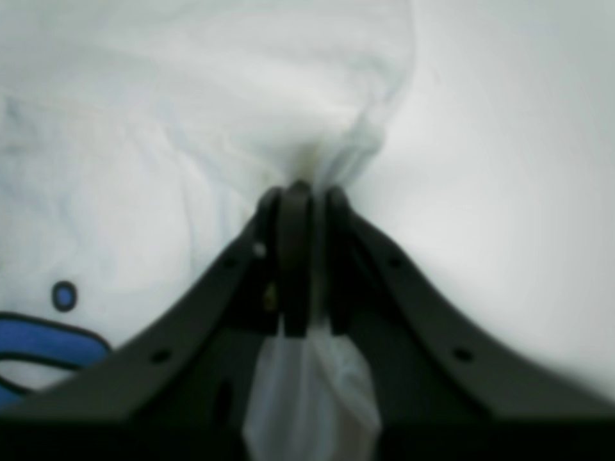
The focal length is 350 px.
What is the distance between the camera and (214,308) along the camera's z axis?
2.82 inches

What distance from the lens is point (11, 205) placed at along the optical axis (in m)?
0.14

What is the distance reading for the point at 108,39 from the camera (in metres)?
0.13

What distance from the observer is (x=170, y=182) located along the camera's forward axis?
5.19 inches

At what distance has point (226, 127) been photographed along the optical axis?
0.13 metres

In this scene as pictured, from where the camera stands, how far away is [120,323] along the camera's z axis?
14.0 cm

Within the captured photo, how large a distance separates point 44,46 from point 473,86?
159 mm

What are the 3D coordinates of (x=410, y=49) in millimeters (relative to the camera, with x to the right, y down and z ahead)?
(35, -60, 116)

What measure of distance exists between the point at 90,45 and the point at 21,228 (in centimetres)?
7.6

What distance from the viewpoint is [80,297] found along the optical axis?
0.14m

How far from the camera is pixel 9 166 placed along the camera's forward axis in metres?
0.14

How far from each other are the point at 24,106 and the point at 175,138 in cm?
6.4

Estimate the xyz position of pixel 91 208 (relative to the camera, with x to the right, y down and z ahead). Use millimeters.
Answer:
(-83, -9, 137)

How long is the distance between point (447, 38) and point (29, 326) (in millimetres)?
192

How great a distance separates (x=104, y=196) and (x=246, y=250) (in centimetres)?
7.9

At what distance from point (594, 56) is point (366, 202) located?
8.5 cm

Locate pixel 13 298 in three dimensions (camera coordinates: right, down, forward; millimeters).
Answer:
(-119, 27, 143)

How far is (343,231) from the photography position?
9.5 cm
